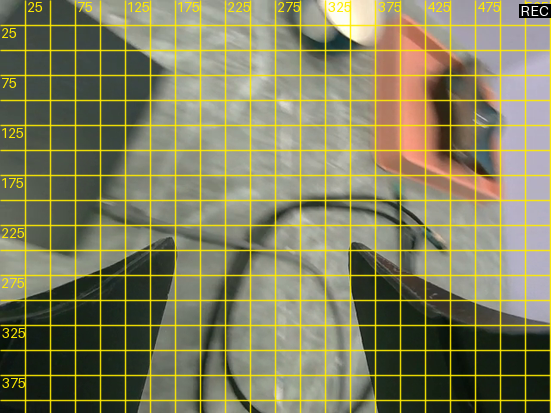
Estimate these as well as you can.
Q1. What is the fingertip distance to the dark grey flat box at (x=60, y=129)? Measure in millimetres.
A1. 166 millimeters

